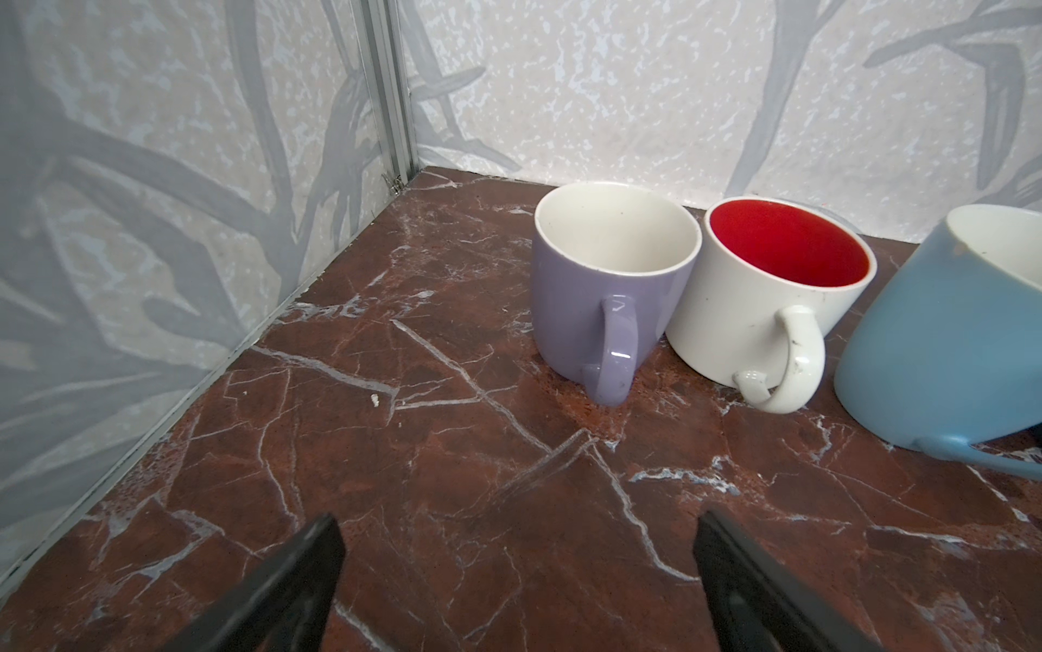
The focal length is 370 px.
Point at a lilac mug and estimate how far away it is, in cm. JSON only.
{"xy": [616, 243], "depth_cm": 23.7}
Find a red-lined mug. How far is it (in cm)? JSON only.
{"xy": [768, 288], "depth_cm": 17.6}
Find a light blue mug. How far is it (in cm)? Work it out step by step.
Pixel: (939, 374)
Endpoints: (938, 225), (938, 457)
Size in the image = 457 − 225 = 232 px
Real size ≈ 10.9 cm
Depth = focal length × real size ÷ size in the image = 370 × 10.9 ÷ 232 = 17.4 cm
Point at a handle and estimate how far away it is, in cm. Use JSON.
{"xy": [609, 376], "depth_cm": 15.7}
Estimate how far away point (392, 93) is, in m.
0.397
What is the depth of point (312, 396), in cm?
21.6
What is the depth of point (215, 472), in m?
0.184
